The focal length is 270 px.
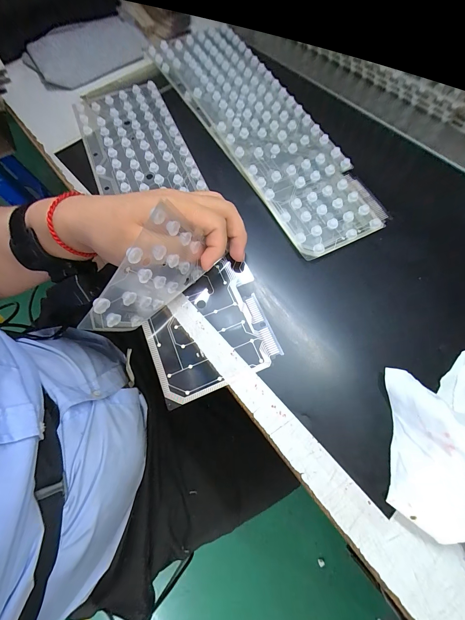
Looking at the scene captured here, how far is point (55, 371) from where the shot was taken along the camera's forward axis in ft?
0.997

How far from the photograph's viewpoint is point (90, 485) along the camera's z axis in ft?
0.882

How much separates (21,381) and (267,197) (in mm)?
301

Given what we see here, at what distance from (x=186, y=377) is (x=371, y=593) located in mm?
1023

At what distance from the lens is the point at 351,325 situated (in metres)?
0.409

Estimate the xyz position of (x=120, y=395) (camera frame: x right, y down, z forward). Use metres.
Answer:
(-0.140, 0.106, 0.338)

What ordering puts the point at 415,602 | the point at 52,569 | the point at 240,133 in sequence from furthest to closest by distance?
the point at 240,133
the point at 52,569
the point at 415,602

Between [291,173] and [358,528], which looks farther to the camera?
[291,173]

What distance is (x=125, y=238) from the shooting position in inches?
8.09

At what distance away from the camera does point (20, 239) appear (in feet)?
0.816

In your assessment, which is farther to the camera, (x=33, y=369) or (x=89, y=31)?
(x=89, y=31)

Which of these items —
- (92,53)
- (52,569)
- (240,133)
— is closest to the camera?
(52,569)

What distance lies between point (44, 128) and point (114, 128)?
0.089m

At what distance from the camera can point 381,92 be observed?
0.392 metres

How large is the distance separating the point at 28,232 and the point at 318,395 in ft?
1.575

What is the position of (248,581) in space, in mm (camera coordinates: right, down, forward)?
(52, 867, 869)

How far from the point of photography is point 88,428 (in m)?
0.284

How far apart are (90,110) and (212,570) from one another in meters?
1.242

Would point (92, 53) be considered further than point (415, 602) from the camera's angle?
Yes

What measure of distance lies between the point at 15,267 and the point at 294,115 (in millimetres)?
375

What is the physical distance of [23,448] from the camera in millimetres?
218

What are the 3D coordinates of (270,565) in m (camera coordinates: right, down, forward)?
(0.123, 0.832, 0.885)

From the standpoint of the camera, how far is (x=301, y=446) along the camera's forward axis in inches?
8.20
